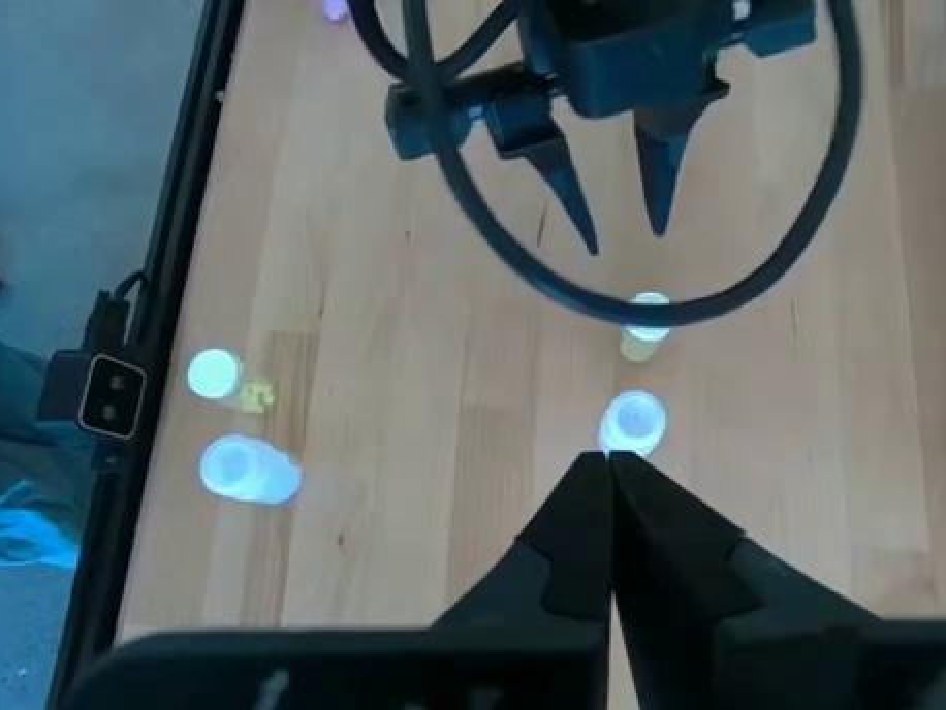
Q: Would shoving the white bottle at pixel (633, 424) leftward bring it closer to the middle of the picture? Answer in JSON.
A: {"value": "yes"}
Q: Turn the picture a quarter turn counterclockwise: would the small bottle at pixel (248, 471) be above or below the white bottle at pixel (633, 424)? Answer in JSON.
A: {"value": "below"}
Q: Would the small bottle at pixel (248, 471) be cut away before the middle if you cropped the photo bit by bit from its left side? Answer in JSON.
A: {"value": "yes"}
